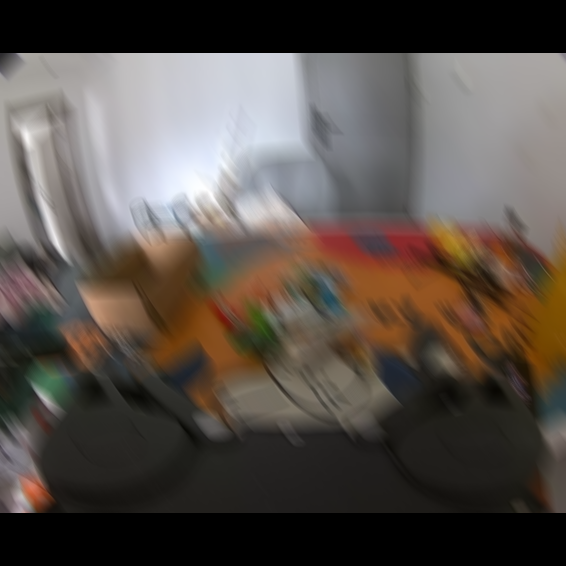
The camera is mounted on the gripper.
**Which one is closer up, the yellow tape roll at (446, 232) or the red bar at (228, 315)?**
The red bar

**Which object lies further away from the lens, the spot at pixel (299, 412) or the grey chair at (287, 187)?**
The grey chair at (287, 187)

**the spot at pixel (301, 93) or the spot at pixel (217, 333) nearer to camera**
The spot at pixel (217, 333)

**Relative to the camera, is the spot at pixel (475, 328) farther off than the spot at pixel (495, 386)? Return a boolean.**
True

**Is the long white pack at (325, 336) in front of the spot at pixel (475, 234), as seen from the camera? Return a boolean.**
True

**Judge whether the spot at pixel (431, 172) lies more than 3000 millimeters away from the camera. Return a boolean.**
False

